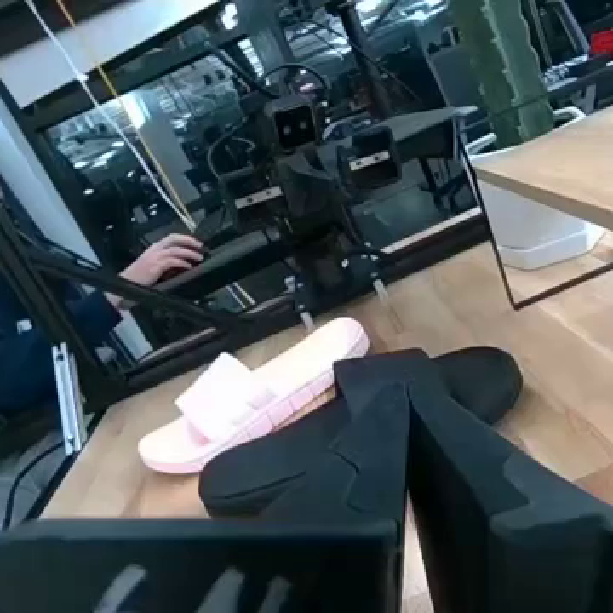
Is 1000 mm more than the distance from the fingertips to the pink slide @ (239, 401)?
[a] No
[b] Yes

[b] Yes

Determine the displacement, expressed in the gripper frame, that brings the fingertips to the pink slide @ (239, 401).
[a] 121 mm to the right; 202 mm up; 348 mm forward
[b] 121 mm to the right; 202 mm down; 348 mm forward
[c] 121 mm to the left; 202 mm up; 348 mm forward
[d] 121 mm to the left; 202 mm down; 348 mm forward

[d] 121 mm to the left; 202 mm down; 348 mm forward

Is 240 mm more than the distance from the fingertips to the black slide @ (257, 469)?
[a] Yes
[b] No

[b] No

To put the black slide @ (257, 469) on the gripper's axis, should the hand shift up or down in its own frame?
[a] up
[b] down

[b] down

